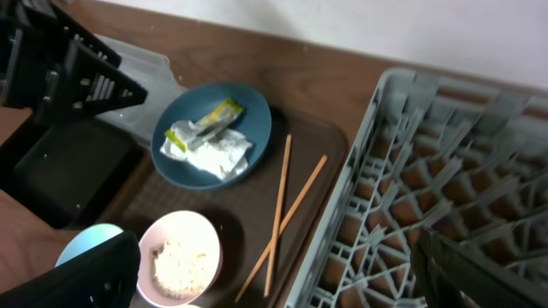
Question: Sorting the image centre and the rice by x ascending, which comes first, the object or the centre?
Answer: the object

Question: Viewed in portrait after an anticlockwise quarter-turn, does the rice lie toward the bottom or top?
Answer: bottom

